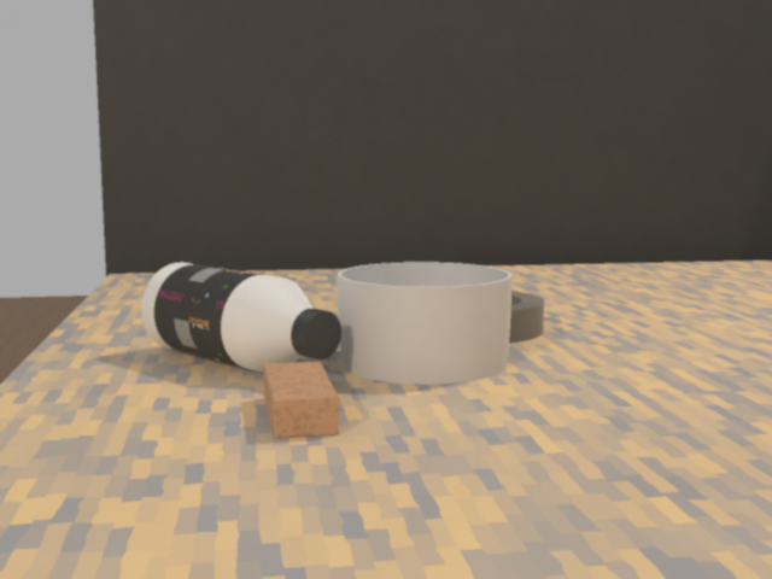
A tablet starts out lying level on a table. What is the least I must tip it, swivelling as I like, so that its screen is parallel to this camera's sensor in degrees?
81 deg
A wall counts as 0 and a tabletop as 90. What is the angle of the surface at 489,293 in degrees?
0 deg
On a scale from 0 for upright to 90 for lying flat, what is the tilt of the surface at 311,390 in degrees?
90 deg
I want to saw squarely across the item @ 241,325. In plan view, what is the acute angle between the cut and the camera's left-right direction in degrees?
47 deg
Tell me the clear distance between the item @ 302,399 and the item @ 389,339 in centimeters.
4.6 centimetres
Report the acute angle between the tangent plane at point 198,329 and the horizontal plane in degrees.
83 deg
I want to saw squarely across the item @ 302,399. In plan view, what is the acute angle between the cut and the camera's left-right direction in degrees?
11 deg
